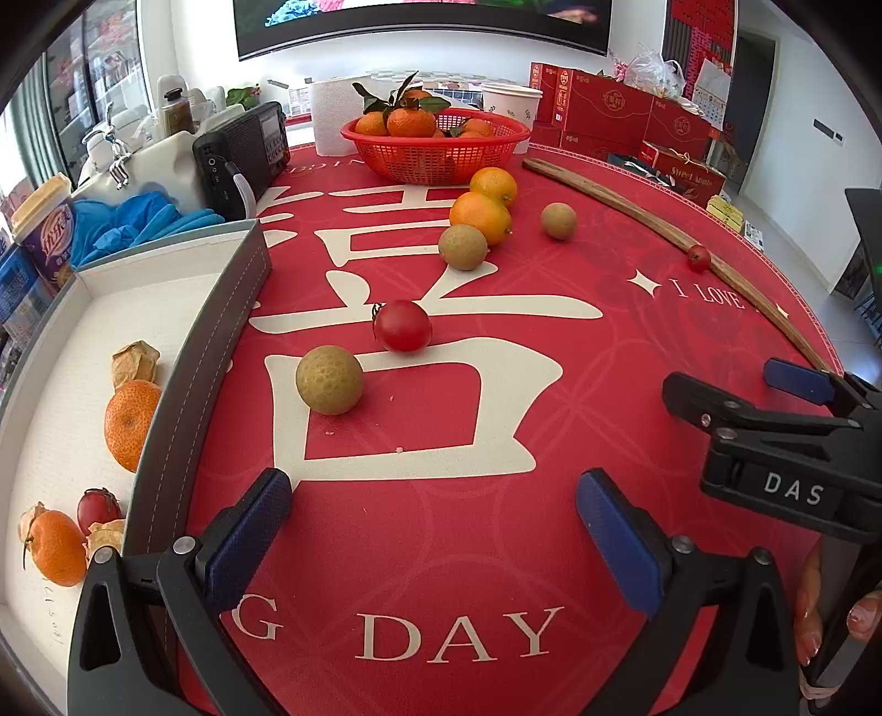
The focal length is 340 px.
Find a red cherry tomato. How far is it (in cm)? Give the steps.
Position in the image: (402, 326)
Endpoints: (374, 326), (431, 326)
Apparent size = 431 - 374 = 57 px
Actual size ~ 2.3 cm
Depth = focal length * actual size / apparent size = 340 * 2.3 / 57 = 13.7 cm
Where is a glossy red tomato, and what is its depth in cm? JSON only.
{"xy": [699, 257], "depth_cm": 18.6}
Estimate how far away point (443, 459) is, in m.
0.12
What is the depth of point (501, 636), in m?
0.08
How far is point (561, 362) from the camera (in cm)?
14.3
